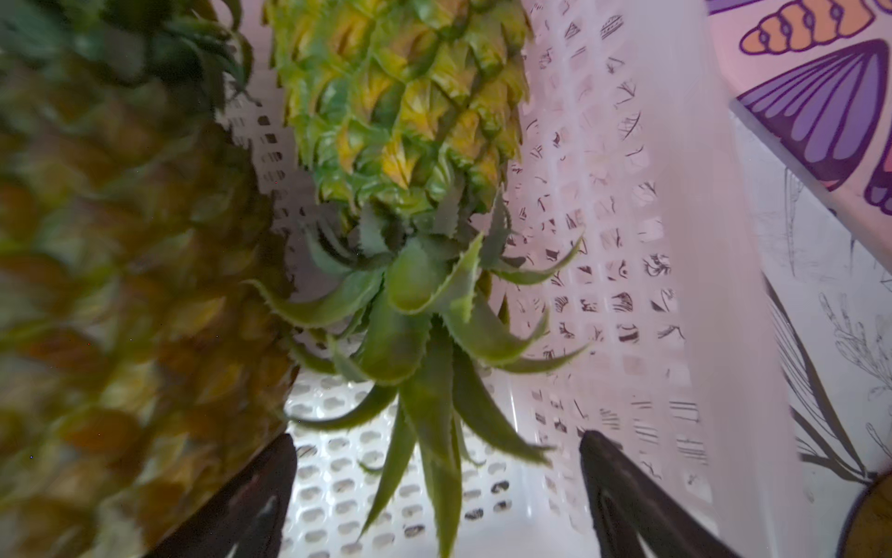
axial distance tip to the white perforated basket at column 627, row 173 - 43mm
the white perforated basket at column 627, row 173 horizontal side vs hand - right
